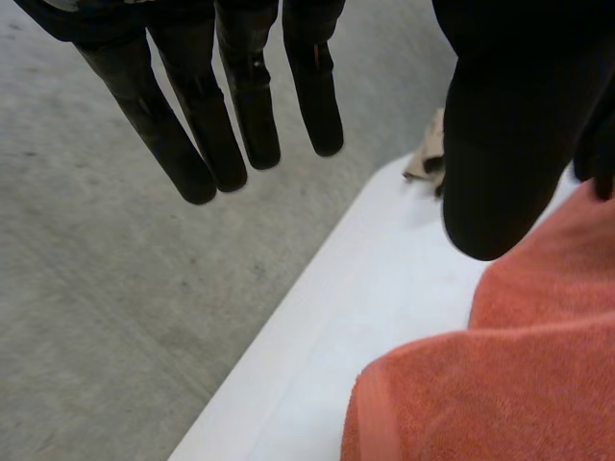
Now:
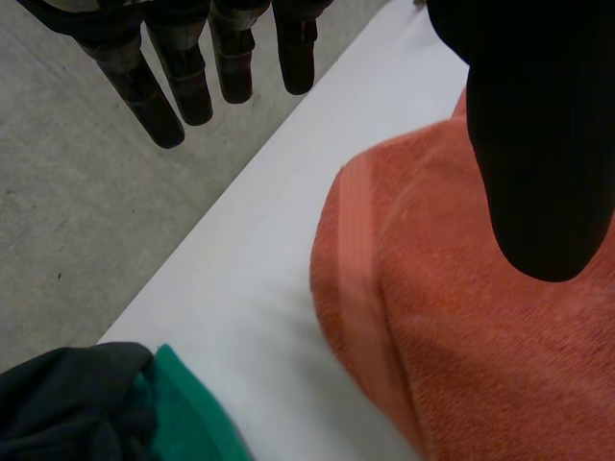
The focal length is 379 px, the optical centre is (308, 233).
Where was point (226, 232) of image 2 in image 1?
[231, 436]
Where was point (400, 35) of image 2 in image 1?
[394, 206]
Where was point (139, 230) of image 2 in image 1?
[135, 432]
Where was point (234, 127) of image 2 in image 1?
[239, 303]
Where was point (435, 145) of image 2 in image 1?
[456, 363]
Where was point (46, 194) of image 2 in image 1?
[35, 406]
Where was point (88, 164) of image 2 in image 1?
[86, 365]
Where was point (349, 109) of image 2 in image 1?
[354, 287]
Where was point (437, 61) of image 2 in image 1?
[437, 242]
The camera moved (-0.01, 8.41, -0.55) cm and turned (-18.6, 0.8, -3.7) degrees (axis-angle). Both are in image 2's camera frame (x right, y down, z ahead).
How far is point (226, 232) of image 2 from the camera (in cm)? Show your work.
Match in image 1: (231, 436)
Lens distortion: small
With the camera's turn undone = (231, 436) rotated by (18.6, -0.8, 3.7) degrees = (226, 293)
Disparity in y = 293 - 232 = 61 px
Pixels from centre = 293 - 233 = 60 px
Depth = (focal length · move down - pixels from centre · move ahead) / disparity = (379 · 8.41 - 60 · (-0.55)) / 61 = (3187.39 - (-33)) / 61 = 3220.39 / 61 = 52.8 cm
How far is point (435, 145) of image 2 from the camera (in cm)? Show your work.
Match in image 1: (456, 363)
Lens distortion: small
With the camera's turn undone = (456, 363) rotated by (18.6, -0.8, 3.7) degrees = (437, 243)
Disparity in y = 243 - 145 = 98 px
Pixels from centre = 243 - 233 = 10 px
Depth = (focal length · move down - pixels from centre · move ahead) / disparity = (379 · 8.41 - 10 · (-0.55)) / 98 = (3187.39 - (-5.5)) / 98 = 3192.89 / 98 = 32.6 cm
